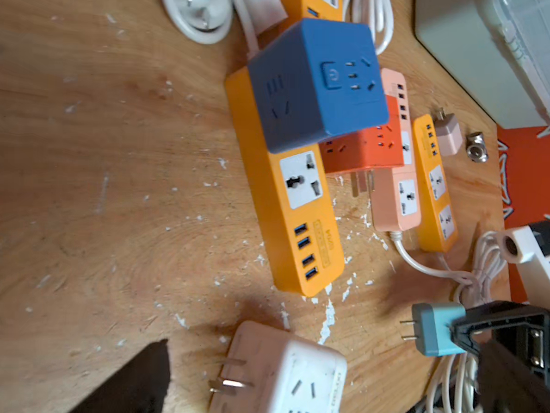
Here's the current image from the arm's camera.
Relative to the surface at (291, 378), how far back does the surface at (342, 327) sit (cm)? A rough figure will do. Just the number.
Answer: 11
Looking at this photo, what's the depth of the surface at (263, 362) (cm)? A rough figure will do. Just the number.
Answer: 19
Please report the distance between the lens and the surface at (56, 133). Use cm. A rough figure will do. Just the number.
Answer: 17
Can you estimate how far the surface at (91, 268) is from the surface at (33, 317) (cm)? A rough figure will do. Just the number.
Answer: 3
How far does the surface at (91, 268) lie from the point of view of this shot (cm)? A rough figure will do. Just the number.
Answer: 18
